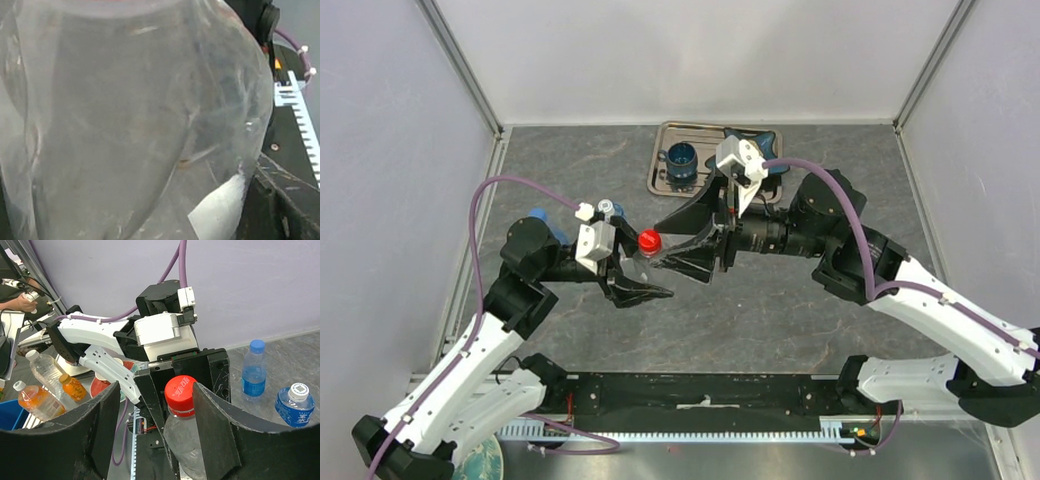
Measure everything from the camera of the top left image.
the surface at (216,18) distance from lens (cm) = 8.7
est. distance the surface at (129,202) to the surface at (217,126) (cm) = 2.1
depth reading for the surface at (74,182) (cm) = 8.0
